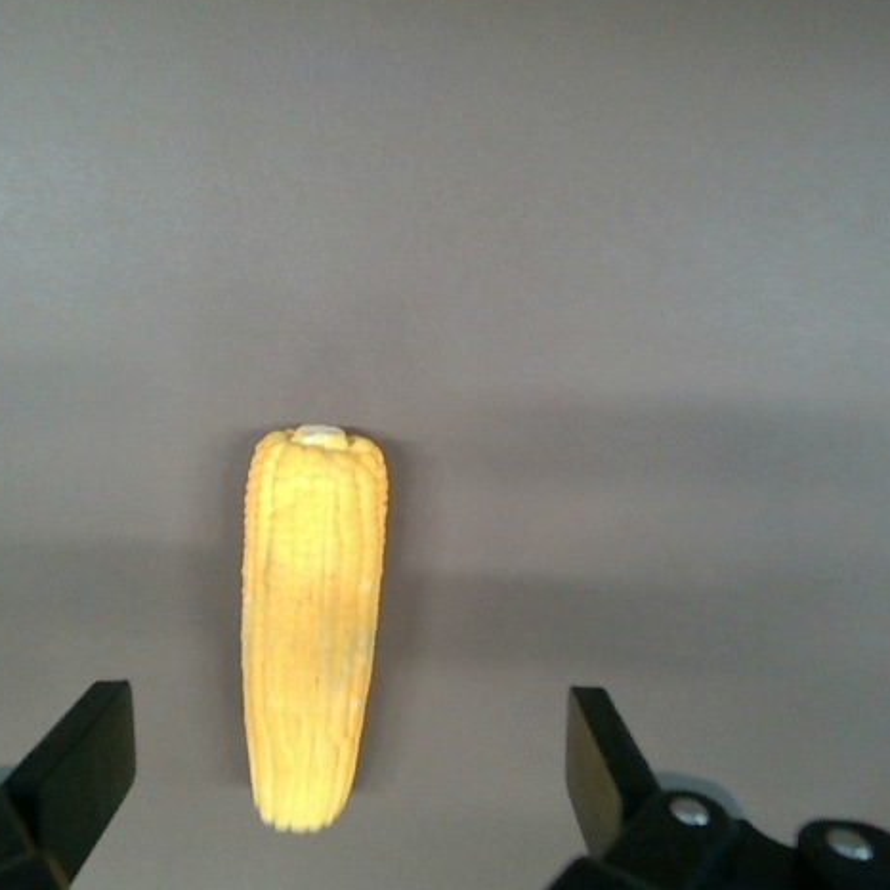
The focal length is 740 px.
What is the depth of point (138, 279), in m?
0.278
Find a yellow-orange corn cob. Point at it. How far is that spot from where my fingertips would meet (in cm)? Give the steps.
Where the fingertips would meet: pixel (357, 703), depth ≈ 16.4 cm
Yellow-orange corn cob: pixel (317, 480), depth ≈ 24.7 cm
Ahead = object depth - fingertip depth = 24.7 - 16.4 = 8.3 cm
Right of the fingertips ≈ -1.9 cm
Down from the fingertips ≈ -4.4 cm
Straight-line distance = √(ahead² + right² + down²) = √(8.3² + (-1.9)² + (-4.4)²) = 9.6 cm
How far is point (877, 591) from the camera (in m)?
0.305
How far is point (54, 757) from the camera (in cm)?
12.0
